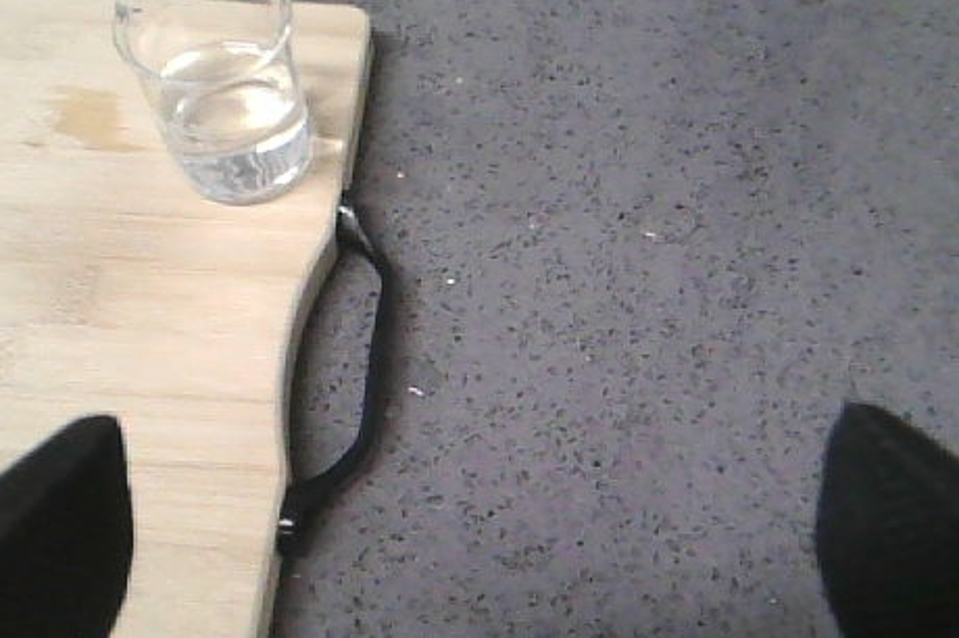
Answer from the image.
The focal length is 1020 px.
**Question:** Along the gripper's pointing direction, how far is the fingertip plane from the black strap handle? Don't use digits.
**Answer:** thirteen centimetres

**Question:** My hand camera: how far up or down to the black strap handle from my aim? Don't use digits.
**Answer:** ten centimetres down

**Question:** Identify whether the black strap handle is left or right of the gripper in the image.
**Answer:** left

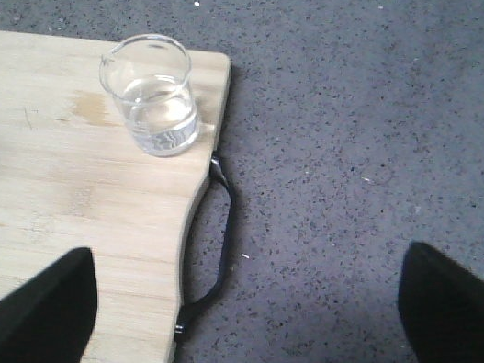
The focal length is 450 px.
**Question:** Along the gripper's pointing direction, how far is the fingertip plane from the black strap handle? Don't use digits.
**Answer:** ten centimetres

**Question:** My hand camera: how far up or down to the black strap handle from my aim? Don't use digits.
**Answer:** nine centimetres down

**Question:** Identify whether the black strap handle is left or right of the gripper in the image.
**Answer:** left

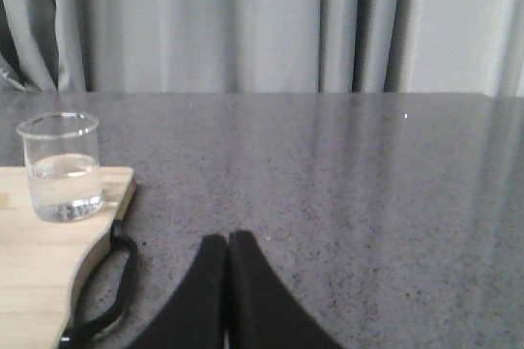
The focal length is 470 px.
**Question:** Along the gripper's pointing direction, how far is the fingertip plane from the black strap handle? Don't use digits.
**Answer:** seven centimetres

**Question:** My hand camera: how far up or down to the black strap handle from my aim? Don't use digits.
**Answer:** nine centimetres down

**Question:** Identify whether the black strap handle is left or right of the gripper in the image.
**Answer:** left

